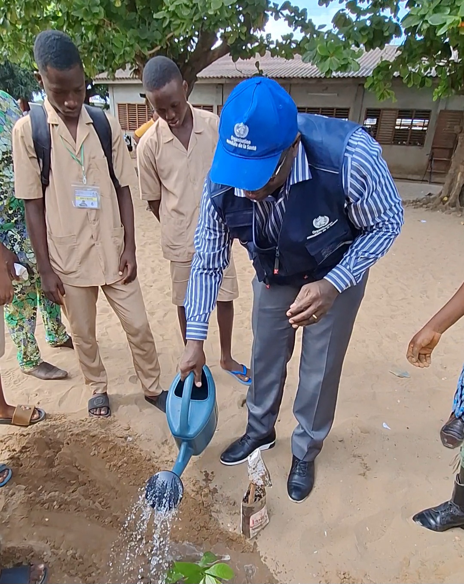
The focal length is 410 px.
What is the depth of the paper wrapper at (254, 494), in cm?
168.6
